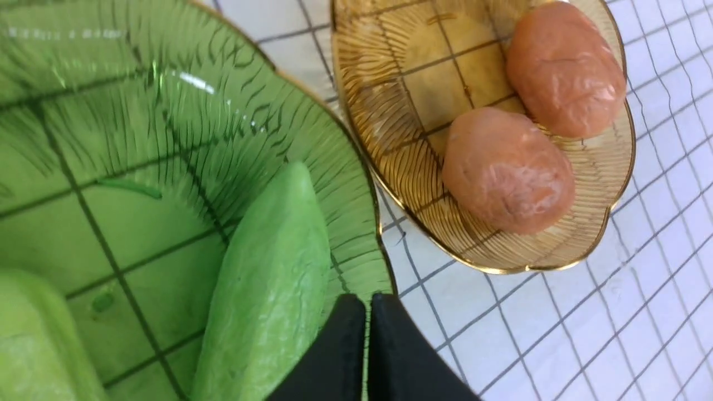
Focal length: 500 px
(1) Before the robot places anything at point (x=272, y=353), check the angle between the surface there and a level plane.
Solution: 2°
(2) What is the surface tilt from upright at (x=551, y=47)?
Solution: 33°
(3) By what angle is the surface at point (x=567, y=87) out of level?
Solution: 66°
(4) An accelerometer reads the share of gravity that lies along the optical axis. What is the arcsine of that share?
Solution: 58°
